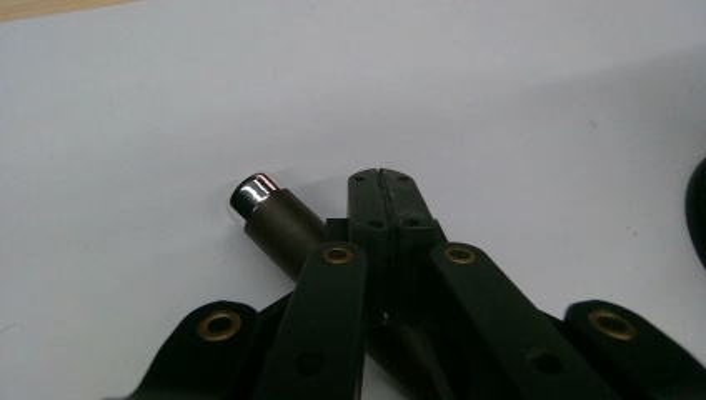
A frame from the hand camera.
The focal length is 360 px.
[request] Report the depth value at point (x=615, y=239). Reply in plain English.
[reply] It's roughly 129 mm from the lens.
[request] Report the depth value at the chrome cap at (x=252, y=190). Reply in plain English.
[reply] It's roughly 114 mm from the lens.
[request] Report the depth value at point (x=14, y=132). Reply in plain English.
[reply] It's roughly 133 mm from the lens.
